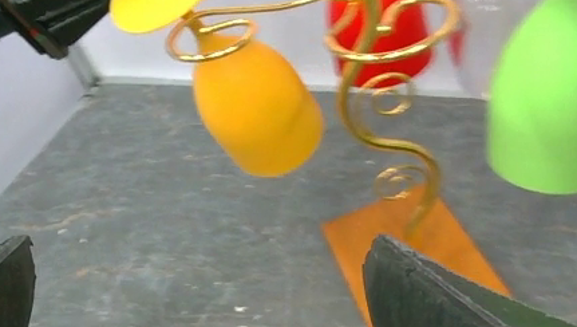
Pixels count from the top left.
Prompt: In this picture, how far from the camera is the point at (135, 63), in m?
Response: It's 1.008 m away.

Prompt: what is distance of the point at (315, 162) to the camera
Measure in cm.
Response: 72.3 cm from the camera.

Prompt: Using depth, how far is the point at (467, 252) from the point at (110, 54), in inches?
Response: 28.8 in or so.

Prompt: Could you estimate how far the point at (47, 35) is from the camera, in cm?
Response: I'd say 36.7 cm.

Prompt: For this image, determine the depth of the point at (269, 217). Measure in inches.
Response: The camera is 26.6 in from the point at (269, 217).

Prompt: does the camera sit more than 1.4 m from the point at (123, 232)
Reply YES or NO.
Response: NO

